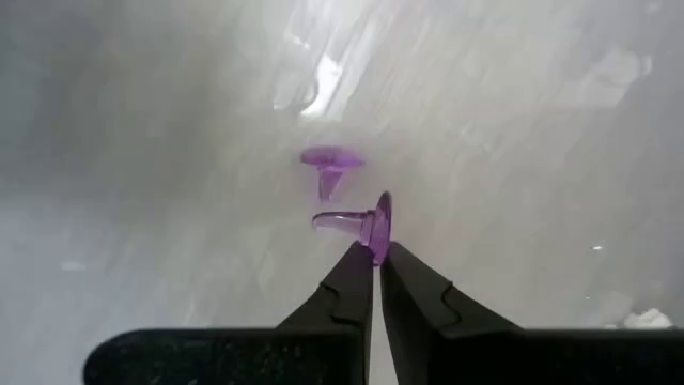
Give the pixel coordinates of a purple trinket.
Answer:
[368, 222]

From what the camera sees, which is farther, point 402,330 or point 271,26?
point 271,26

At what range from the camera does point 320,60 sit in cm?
12.4

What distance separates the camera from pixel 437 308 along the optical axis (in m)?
0.07

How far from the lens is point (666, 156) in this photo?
196 mm

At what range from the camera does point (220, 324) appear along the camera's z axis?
140 millimetres

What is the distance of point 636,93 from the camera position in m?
0.18

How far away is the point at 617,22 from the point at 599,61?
18mm

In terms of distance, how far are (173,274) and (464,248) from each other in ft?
0.42

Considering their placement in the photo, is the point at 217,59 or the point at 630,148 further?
the point at 630,148

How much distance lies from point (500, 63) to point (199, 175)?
0.13m

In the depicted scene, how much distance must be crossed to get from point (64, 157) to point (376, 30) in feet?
0.37

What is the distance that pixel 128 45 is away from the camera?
0.348ft

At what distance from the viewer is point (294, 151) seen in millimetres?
130

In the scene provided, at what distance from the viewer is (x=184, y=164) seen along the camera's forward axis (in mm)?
120

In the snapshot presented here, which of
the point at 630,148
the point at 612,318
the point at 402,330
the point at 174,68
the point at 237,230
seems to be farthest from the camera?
the point at 612,318

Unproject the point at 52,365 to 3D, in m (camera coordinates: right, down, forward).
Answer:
(-0.105, 0.061, 0.124)

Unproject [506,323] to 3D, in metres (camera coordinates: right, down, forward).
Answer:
(0.028, 0.022, 0.061)
